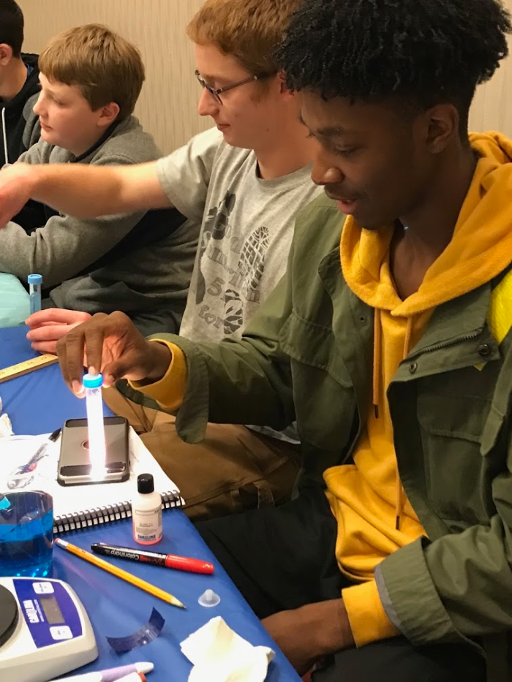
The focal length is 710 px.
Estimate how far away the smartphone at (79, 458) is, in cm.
97.5
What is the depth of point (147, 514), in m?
0.843
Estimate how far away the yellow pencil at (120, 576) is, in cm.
79.4
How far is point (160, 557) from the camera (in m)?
0.811
